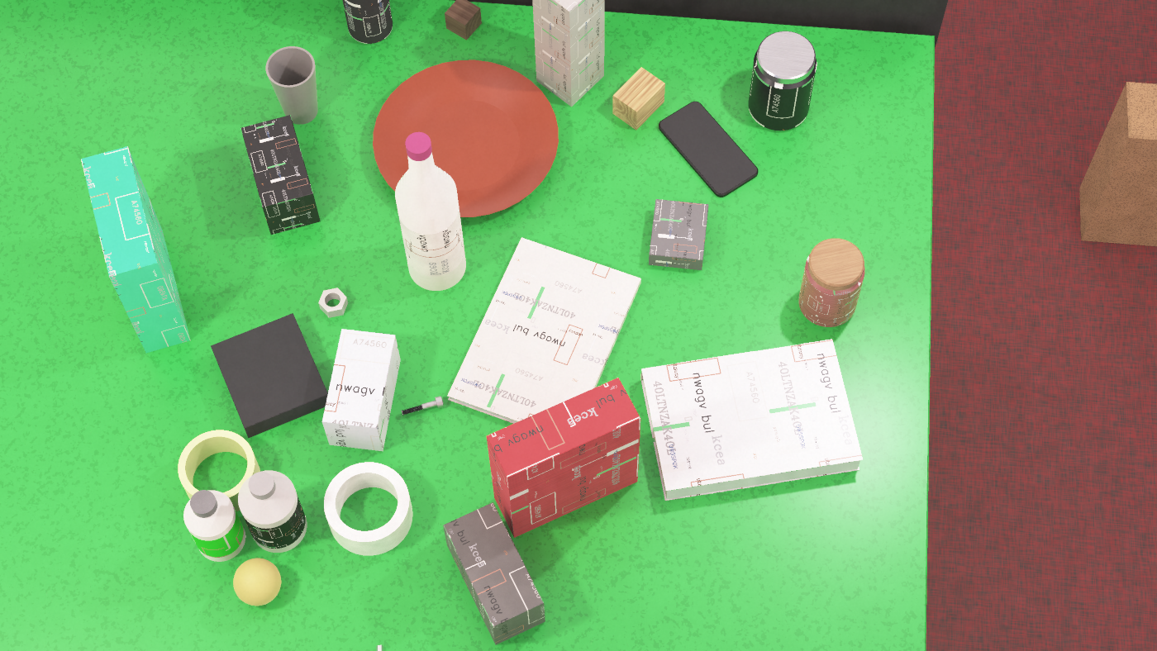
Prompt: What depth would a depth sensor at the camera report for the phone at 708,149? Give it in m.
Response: The phone at 708,149 sits about 2.57 metres away.

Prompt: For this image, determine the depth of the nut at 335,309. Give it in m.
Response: Depth: 2.45 metres.

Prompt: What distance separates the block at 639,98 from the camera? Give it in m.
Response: 2.56 metres, roughly.

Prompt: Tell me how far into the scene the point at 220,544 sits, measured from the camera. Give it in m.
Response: That's 2.27 metres.

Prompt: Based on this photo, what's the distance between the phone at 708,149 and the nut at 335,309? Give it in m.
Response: Roughly 0.55 metres.

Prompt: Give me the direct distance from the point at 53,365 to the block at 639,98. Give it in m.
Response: About 0.84 metres apart.

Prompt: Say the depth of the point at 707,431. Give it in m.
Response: Looks like 2.35 metres.

